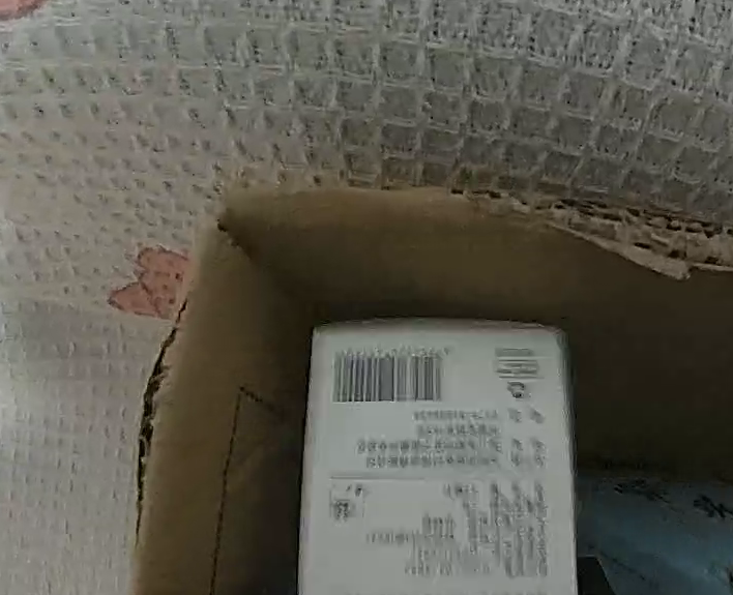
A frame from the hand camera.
Find the depth of the spot at pixel column 709, row 265.
The range from the camera to the spot at pixel column 709, row 265 is 99 mm.
Tell me how far into the scene the spot at pixel column 530, row 469 sits, measured from the camera.
As far as I can tell, the spot at pixel column 530, row 469 is 93 mm from the camera.
Find the distance between the spot at pixel column 553, row 426 and the camera.
In camera coordinates, the spot at pixel column 553, row 426 has a depth of 97 mm.
how far is the spot at pixel column 336, row 441 from the spot at pixel column 530, row 469 in real life
The Euclidean distance from the spot at pixel column 530, row 469 to the spot at pixel column 336, row 441 measures 31 mm.
distance camera the spot at pixel column 520, row 406
Along the camera's viewing axis, the spot at pixel column 520, row 406 is 100 mm out.
Estimate the camera's range to the spot at pixel column 338, row 483.
From where the picture was taken, the spot at pixel column 338, row 483 is about 97 mm away.
What's the camera depth reading for the spot at pixel column 336, row 441?
The distance from the camera to the spot at pixel column 336, row 441 is 101 mm.
Could you estimate how far the spot at pixel column 522, row 526 is from the camera?
From where the picture was taken, the spot at pixel column 522, row 526 is about 88 mm away.
